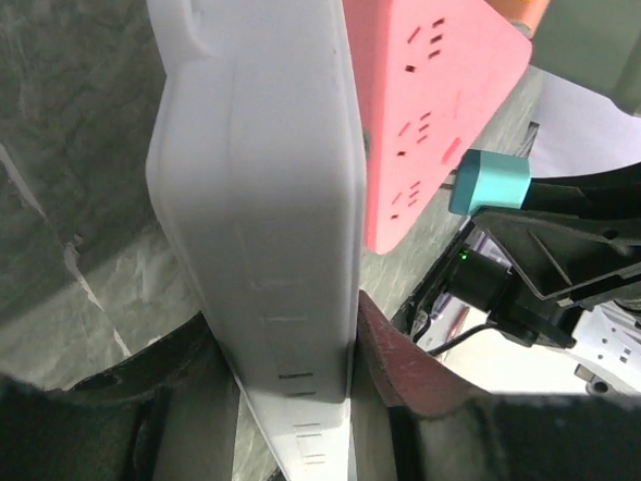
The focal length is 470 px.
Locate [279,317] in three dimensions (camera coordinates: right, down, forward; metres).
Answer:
(-0.008, 0.014, 0.089)

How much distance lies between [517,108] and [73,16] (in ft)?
1.72

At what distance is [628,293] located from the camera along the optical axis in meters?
0.31

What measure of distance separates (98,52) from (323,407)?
107mm

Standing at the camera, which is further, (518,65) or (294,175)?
(518,65)

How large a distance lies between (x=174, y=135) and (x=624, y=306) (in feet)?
1.17

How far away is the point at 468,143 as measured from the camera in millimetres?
253

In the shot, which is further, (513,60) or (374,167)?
(513,60)

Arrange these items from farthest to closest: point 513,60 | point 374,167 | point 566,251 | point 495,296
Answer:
1. point 495,296
2. point 566,251
3. point 513,60
4. point 374,167

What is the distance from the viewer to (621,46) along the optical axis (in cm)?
31.3

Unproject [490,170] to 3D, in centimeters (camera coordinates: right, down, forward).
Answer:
(10.6, -4.4, 29.3)

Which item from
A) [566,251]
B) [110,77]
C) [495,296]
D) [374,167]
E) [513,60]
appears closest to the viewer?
[110,77]

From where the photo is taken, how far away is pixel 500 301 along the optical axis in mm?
539

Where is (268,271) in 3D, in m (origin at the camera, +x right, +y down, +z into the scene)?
(-0.008, 0.005, 0.077)

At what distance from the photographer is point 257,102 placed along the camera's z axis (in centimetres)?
6.7

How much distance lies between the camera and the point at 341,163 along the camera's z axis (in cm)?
6.4

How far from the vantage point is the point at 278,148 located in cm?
6.4

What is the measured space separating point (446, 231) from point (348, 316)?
438 mm

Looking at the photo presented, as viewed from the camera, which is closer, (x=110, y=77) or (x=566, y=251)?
(x=110, y=77)

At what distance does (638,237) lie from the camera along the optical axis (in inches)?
10.71

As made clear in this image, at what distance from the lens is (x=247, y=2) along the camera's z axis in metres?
0.07

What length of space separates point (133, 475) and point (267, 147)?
4.6cm
